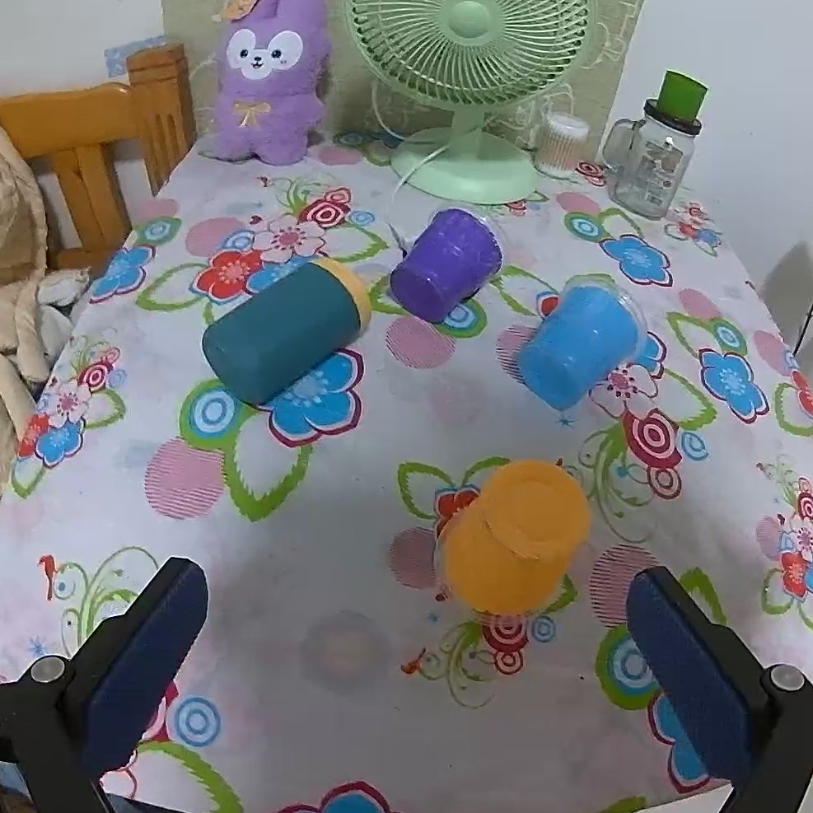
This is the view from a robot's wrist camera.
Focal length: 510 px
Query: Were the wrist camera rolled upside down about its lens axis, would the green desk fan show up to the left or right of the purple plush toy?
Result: left
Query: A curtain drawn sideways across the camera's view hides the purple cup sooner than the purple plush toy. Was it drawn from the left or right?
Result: right
